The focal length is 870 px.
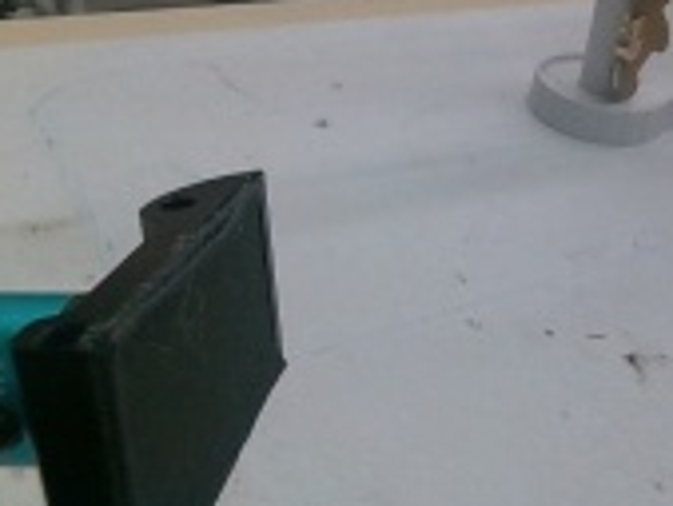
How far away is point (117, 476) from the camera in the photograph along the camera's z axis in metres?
0.076

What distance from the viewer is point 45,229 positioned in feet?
0.900

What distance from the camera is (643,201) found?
0.990ft

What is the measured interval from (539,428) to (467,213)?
3.78 inches

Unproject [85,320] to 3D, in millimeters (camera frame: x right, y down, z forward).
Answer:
(-20, 5, 76)

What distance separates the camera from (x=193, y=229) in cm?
9.1

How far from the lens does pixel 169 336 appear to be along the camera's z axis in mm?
82

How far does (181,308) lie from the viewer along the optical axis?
0.084 meters

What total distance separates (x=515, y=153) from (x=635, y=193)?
0.048 meters

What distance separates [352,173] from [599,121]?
0.104 meters

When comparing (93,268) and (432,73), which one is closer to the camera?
(93,268)

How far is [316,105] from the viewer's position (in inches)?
13.68

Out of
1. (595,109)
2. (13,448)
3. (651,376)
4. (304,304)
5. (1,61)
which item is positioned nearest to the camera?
(13,448)

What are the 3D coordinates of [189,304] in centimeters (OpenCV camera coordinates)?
(-1.3, 0.5, 8.6)

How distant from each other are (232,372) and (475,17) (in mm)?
377

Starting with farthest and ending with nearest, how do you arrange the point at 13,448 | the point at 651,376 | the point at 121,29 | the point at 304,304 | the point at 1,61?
the point at 121,29, the point at 1,61, the point at 304,304, the point at 651,376, the point at 13,448

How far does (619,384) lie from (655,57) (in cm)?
21.0

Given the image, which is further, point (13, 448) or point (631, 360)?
point (631, 360)

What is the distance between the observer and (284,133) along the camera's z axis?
328mm

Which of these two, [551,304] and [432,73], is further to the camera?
[432,73]

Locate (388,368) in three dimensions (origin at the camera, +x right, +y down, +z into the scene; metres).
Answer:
(0.014, 0.030, 0.230)

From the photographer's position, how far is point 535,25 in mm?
434

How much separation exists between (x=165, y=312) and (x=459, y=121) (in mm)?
275
